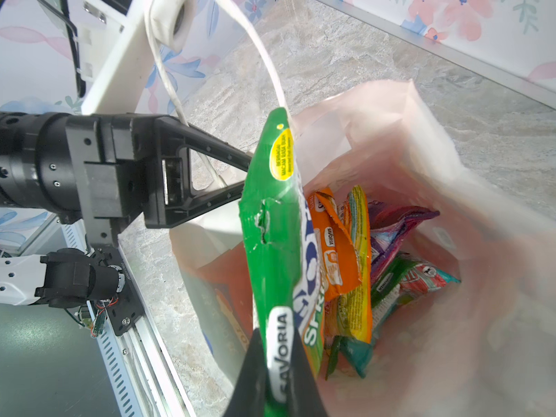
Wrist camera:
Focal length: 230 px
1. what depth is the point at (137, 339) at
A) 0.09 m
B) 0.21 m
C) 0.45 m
C
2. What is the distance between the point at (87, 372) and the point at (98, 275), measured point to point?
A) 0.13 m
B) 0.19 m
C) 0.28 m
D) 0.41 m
B
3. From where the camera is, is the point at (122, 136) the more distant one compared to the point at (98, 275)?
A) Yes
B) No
B
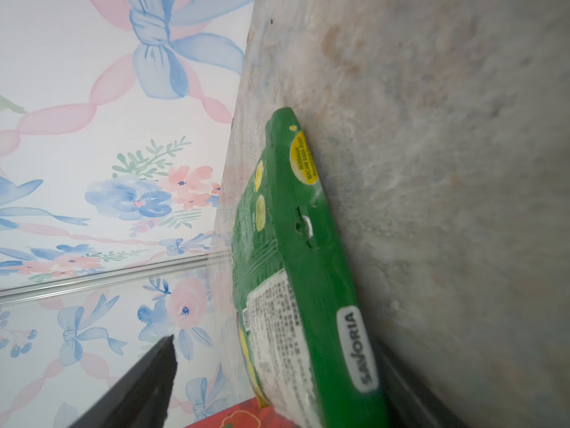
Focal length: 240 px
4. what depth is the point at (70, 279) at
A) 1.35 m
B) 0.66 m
B
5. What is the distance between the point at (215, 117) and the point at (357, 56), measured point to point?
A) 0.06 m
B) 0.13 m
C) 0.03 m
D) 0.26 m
D
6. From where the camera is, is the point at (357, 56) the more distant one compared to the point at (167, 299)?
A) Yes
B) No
B
